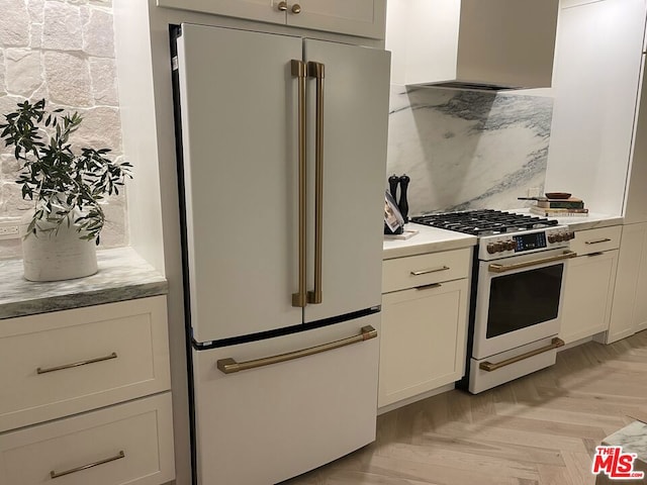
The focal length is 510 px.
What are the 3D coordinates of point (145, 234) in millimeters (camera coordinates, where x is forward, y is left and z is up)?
(1898, 663, 28)

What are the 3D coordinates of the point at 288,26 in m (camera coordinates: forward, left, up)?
(1.70, 0.12, 0.72)

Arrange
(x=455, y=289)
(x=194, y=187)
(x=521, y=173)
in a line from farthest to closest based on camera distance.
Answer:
(x=521, y=173), (x=455, y=289), (x=194, y=187)

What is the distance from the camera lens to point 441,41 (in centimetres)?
258

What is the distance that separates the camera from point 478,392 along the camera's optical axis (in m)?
2.71

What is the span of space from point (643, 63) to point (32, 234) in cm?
336

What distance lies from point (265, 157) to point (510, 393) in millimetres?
1968

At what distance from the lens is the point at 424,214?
10.0 ft

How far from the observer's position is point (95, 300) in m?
1.57

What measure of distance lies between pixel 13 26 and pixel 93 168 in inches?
26.3

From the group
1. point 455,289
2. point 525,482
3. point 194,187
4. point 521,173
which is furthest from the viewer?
point 521,173

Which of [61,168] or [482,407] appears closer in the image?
[61,168]

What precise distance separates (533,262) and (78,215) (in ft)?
7.06

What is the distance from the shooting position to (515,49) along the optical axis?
8.90 feet

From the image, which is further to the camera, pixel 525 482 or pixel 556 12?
pixel 556 12

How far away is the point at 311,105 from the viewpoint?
1696 millimetres

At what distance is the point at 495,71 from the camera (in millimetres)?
2668

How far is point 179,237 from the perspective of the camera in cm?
169

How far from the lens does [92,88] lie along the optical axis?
2.00 m

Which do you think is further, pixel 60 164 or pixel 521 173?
pixel 521 173

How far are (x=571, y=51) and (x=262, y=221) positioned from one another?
278 centimetres

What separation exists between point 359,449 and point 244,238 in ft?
3.83

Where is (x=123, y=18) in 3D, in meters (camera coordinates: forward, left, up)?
(1.79, 0.70, 0.79)
